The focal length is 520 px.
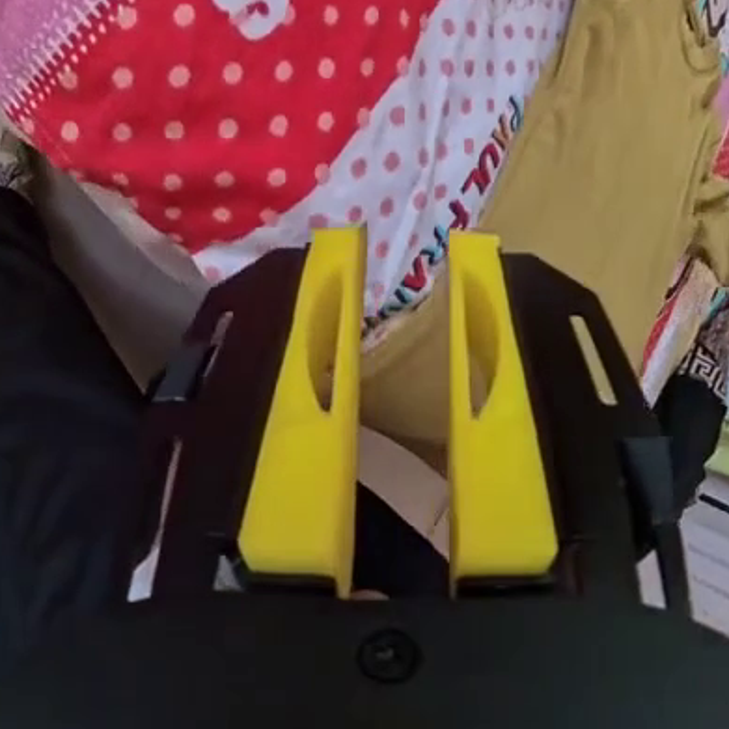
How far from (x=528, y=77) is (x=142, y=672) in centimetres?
38.7

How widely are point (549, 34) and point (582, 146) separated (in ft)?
0.333

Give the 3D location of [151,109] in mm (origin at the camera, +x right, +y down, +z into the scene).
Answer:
(-96, -107, 202)

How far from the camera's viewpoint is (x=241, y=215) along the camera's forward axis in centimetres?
25.2

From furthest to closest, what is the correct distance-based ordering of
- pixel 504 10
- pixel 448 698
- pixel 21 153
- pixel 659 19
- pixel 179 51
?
1. pixel 21 153
2. pixel 659 19
3. pixel 504 10
4. pixel 179 51
5. pixel 448 698

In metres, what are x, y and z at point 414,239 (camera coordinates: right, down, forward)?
(0.031, -0.075, 0.313)

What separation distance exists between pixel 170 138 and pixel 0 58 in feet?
0.277

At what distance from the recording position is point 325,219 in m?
0.265

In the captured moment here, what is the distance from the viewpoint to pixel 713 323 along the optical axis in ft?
3.138

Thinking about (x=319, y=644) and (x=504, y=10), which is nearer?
(x=319, y=644)

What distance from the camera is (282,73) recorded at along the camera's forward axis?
215mm

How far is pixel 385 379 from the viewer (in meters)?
0.376

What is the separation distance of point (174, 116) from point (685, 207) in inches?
27.27

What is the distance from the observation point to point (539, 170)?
1.170ft

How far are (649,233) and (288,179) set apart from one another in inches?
19.96

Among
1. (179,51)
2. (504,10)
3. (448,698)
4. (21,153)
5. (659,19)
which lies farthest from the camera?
(21,153)

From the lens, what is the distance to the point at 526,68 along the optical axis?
0.319m

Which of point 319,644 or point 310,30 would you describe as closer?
point 319,644

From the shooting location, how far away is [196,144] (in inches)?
8.68

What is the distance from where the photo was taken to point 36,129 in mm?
192

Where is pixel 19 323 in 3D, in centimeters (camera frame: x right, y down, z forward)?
(-37.8, -2.7, 51.2)

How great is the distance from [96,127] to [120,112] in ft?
0.044

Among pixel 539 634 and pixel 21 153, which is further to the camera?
pixel 21 153
